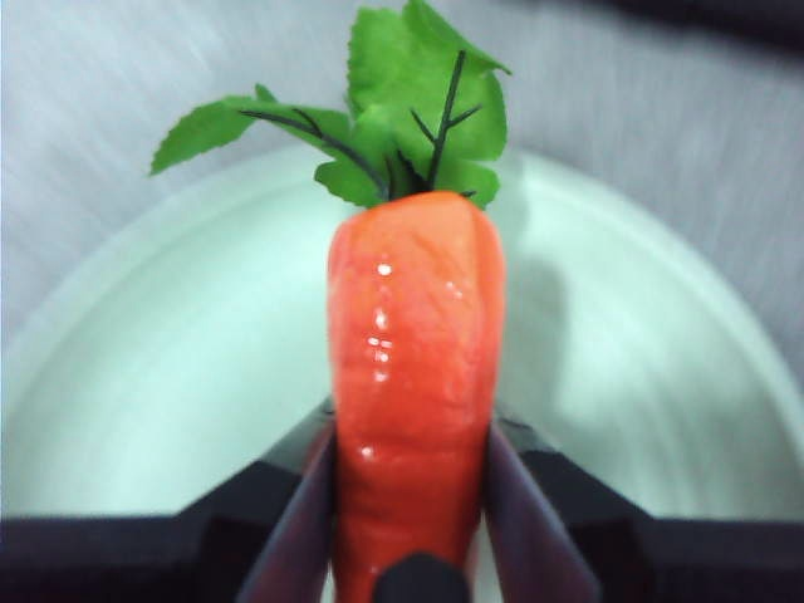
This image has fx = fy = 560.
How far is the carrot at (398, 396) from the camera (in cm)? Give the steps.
Real size ~ 3.1 cm
Edge pixels: (333, 396), (493, 396)
Size in the image = 493 - 333 = 160 px
Depth = focal length * real size / size in the image = 560 * 3.1 / 160 = 10.8 cm
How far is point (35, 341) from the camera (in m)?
0.19
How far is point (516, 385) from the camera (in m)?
0.15
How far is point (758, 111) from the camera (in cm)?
18.0
